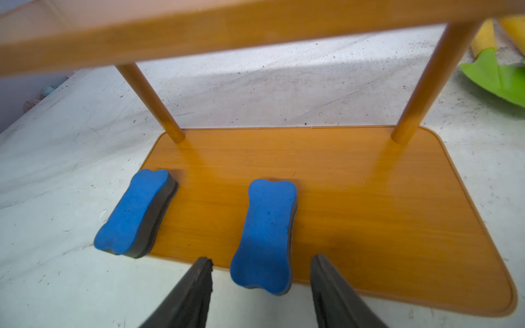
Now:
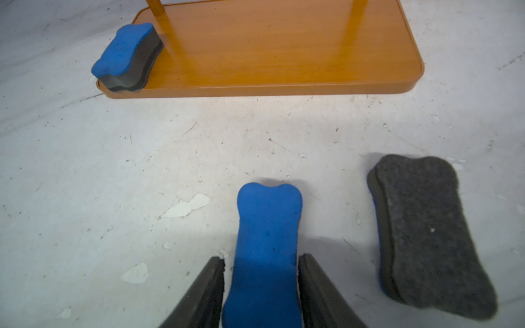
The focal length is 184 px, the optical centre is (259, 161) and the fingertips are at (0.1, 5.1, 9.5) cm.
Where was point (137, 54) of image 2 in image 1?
[146, 217]
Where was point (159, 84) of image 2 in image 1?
[166, 249]
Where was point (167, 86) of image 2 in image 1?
[175, 254]
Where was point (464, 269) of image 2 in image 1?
out of view
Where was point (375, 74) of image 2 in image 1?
[441, 284]
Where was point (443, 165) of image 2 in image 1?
out of view
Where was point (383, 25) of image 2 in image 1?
[436, 195]
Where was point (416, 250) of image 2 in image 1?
out of view
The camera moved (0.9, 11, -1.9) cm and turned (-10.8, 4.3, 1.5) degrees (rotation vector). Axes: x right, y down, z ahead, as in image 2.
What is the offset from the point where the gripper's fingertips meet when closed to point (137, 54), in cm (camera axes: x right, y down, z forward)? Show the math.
In image 1: (146, 217)
Lens distortion: small, but non-square pixels can throw off triangulation
Depth by eye ≈ 17.0 cm
Right of the camera ≈ -11.3 cm
Down from the camera ≈ -9.2 cm
From the fingertips = (right, down, depth) - fingertips = (-11.3, -9.2, 17.0) - (0.1, 5.1, 9.5) = (-11.4, -14.3, 7.5) cm
Between the fingers? no
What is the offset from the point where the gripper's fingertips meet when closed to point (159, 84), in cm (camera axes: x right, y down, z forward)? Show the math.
In image 1: (166, 249)
Lens distortion: small, but non-square pixels can throw off triangulation
Depth by eye ≈ 17.7 cm
Right of the camera ≈ -9.6 cm
Down from the camera ≈ -6.9 cm
From the fingertips = (right, down, depth) - fingertips = (-9.6, -6.9, 17.7) - (0.1, 5.1, 9.5) = (-9.7, -12.0, 8.2) cm
Between the fingers? no
